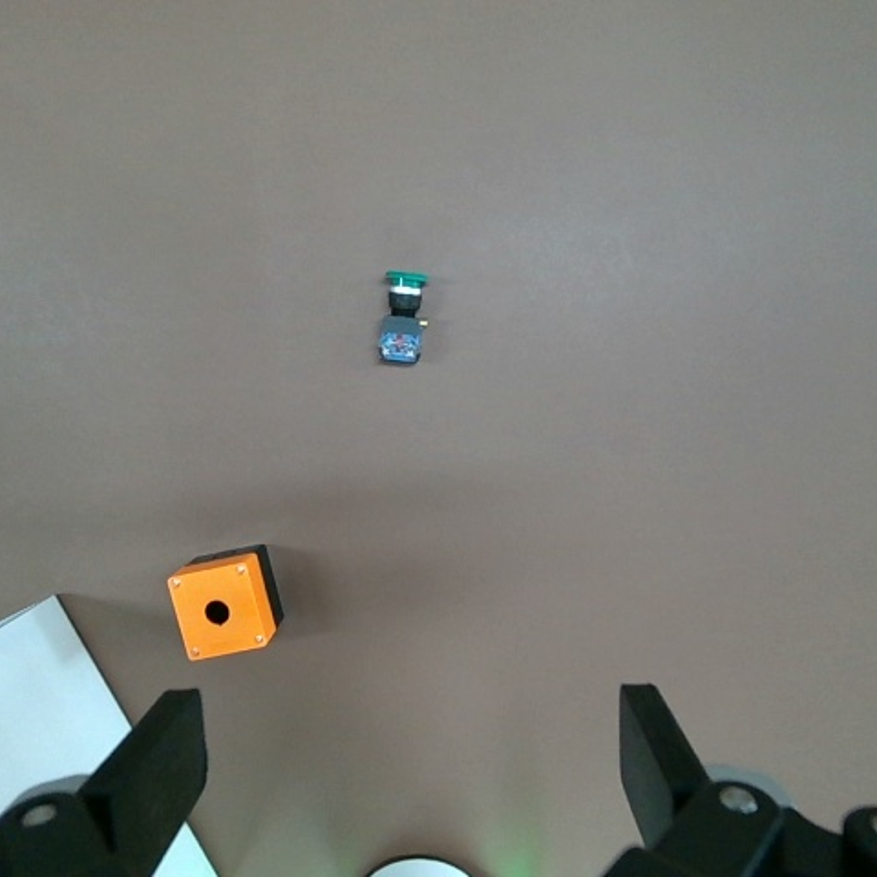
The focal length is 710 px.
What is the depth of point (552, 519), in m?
0.67
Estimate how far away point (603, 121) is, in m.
0.62
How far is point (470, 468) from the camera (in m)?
0.66
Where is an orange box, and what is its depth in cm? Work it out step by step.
Position in the image: (225, 598)
Edge pixels: (175, 616), (276, 591)
Apparent size = √((276 - 175)² + (616 - 591)²) = 104 px
Real size ≈ 8.8 cm
Distance = focal length · real size / apparent size = 710 · 8.8 / 104 = 60.1 cm
